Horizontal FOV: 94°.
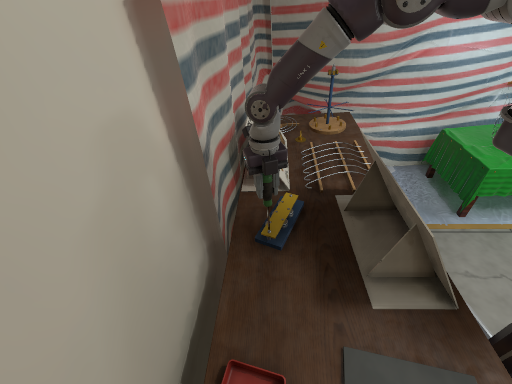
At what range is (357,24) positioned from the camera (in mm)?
355

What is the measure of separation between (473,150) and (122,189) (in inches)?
86.08

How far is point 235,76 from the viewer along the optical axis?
111.1 centimetres

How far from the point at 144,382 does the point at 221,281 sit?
1.888 feet

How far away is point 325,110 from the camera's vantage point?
218.7cm

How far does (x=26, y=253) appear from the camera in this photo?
0.790 feet

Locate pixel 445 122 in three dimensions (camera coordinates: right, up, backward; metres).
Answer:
(1.661, 0.609, -2.110)

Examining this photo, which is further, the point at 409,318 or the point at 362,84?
the point at 362,84

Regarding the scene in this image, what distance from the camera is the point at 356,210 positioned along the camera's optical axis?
830mm

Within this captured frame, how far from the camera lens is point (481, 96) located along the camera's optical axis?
6.546ft

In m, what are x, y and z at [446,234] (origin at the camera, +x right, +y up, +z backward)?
(1.342, -0.299, -1.695)

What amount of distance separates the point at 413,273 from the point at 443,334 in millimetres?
139

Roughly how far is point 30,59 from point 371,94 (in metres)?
2.28

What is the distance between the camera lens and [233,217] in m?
1.04

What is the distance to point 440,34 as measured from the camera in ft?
5.77

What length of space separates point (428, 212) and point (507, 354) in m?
1.44

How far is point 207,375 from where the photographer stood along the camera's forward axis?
50.2 centimetres

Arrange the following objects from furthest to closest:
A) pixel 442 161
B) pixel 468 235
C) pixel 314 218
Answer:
pixel 442 161, pixel 468 235, pixel 314 218

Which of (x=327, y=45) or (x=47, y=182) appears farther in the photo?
(x=327, y=45)

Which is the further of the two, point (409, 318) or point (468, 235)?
point (468, 235)

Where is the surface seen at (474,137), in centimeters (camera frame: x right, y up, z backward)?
(164.9, 41.1, -181.6)

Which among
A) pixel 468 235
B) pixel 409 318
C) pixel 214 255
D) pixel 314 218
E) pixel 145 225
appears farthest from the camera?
pixel 468 235

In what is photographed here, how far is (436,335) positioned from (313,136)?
0.97 meters
